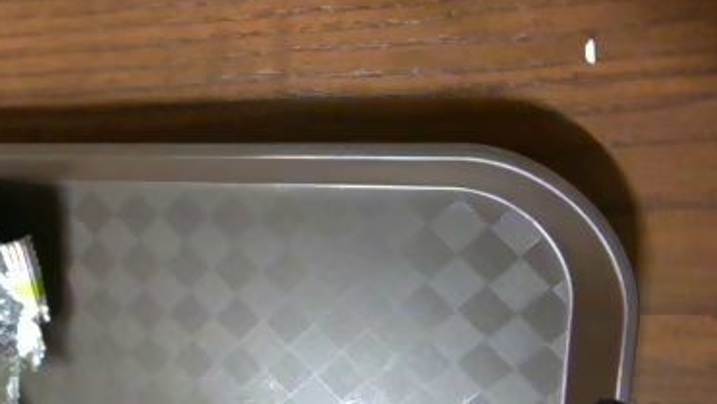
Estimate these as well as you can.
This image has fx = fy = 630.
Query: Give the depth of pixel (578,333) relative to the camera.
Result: That's 19.2 centimetres.
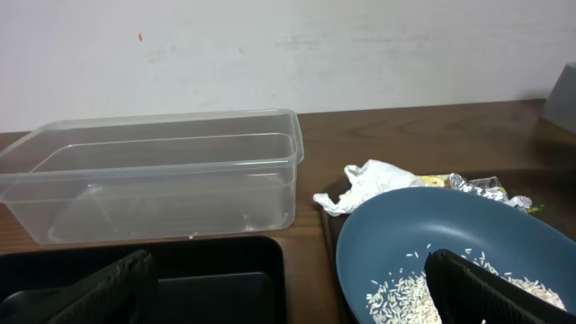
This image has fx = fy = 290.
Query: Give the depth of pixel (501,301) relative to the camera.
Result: That's 6.3 centimetres.
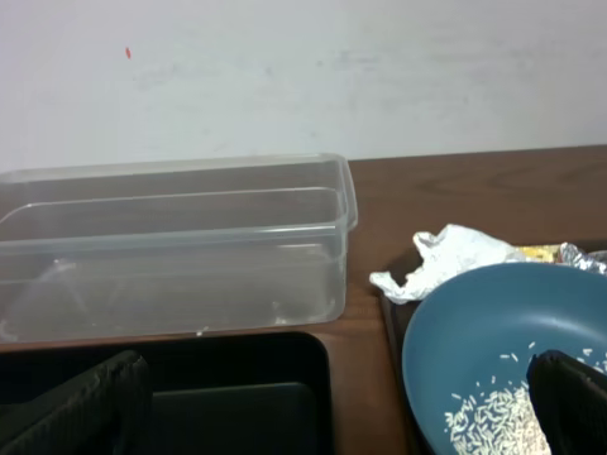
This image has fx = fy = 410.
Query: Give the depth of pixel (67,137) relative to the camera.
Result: That's 60.9 centimetres.
